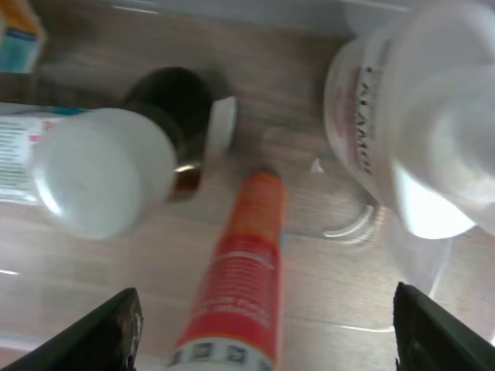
need to line up on the white cap located at (x=103, y=161), how much each way
Use mm.
34 to the left and 45 up
